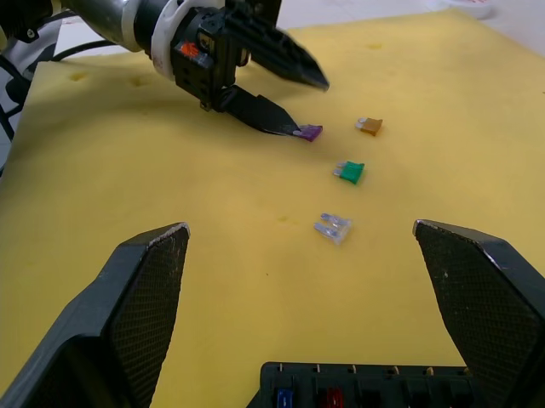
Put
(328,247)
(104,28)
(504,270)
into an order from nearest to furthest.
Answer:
1. (504,270)
2. (328,247)
3. (104,28)

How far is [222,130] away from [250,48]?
0.066 metres

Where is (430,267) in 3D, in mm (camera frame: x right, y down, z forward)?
(47, 19, 97)

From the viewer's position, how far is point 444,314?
88 millimetres

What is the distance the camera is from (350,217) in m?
0.204

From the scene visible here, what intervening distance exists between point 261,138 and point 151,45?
0.107m

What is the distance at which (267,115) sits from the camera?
0.868ft

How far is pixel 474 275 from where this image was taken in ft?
0.244

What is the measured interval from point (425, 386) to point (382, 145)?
0.555ft

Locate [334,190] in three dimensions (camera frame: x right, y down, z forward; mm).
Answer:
(42, -8, 219)

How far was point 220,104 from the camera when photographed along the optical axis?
26.3cm

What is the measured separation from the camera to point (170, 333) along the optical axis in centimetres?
8.6

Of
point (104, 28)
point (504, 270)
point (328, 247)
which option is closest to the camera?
point (504, 270)

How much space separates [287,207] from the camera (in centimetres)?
21.0

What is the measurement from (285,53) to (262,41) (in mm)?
17

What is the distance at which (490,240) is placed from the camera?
0.248 feet

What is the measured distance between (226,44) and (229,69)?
0.93 inches

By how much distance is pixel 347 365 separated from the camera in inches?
5.37

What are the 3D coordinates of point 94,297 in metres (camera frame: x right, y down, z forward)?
(-0.033, 0.018, 0.062)

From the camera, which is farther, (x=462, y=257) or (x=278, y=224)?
(x=278, y=224)

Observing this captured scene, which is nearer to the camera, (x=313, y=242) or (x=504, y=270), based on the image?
(x=504, y=270)

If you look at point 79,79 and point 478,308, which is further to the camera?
point 79,79

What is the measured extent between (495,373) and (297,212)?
0.146 metres
